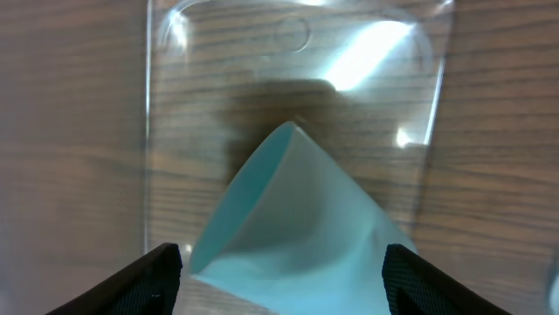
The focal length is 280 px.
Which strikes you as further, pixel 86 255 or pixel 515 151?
pixel 86 255

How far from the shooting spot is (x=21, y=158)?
0.585 feet

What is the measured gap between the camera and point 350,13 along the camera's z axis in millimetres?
147

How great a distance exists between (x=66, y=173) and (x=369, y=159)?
0.612ft

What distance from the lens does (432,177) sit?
0.521ft

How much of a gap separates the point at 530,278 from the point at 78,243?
0.281 m

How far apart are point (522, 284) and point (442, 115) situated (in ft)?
0.370

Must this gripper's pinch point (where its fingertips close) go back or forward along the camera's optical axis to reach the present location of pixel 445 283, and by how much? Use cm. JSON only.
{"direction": "back", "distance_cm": 2.9}

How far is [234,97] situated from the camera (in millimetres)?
160

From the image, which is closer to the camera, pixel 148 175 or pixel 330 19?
pixel 330 19

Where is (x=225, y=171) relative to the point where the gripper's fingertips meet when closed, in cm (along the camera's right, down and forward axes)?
(-3.0, -2.6, 7.4)

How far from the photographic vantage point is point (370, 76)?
0.499 ft

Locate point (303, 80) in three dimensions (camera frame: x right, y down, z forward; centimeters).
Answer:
(1.5, -4.2, 15.5)

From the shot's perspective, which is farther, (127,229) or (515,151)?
(127,229)

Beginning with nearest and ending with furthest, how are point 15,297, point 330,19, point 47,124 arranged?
point 330,19, point 47,124, point 15,297

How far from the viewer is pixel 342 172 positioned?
6.40 inches

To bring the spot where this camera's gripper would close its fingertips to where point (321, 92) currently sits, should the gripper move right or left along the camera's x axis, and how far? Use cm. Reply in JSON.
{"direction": "right", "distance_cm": 2.5}

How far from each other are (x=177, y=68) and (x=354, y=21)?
100 millimetres

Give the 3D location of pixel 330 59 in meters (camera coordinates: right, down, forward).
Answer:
(0.029, -0.052, 0.152)

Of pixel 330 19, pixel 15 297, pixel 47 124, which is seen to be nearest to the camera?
pixel 330 19

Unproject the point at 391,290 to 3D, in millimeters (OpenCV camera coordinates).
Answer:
(36, 42, 88)

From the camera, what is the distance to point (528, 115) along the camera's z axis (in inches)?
5.86

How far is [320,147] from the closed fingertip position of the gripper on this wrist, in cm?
8.1

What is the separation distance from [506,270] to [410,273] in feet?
0.455

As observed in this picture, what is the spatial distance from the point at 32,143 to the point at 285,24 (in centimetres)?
17.1

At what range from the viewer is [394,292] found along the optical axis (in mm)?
86

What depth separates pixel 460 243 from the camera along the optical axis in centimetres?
16.4
